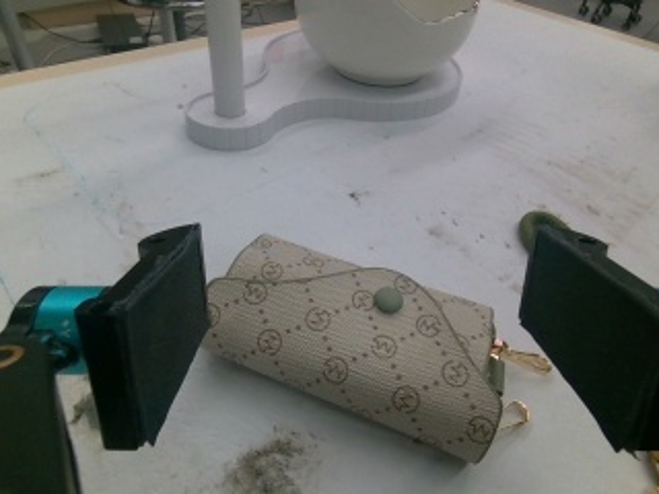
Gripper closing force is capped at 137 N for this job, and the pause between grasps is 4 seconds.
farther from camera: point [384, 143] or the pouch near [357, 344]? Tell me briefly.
The more distant is point [384, 143].
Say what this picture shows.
A gripper's black jaws are on either side of a beige monogrammed case on a marked white tabletop, with a white bowl-like object on a stand behind it.
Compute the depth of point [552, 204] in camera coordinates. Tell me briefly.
Roughly 27.2 cm from the viewpoint.
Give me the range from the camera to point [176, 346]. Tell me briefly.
8.8 cm.
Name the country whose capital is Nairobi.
Kenya
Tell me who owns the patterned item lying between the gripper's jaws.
Can't tell from the photo.
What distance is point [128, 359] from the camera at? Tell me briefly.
7.0 cm.
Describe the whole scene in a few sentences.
A beige case with a brown monogram pattern, a greenish snap button and gold-coloured clips lies on a scuffed white table between two black gripper jaws. Behind it, a white rounded bowl-like object with a jagged rim sits on a wavy-edged white base next to a white post. A small green object is partly hidden behind the right jaw, and a teal and black item is at the left.
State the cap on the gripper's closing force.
137 N
